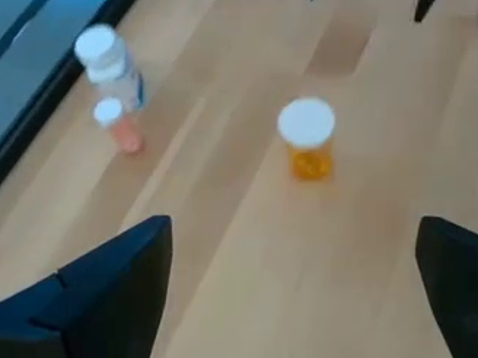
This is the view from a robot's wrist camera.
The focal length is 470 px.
Would you say the white cap at (306, 117) or the pink bottle at (111, 117) is farther from the gripper's fingertips?
(A) the pink bottle
(B) the white cap

A

State whether the white bottle at (111, 72) appears to the right or left of the fingertips in the image.
(A) left
(B) right

A

Would the fingertips end up beyond the white bottle at (111, 72) if the gripper moved forward exactly 25 centimetres?
(A) No
(B) Yes

A

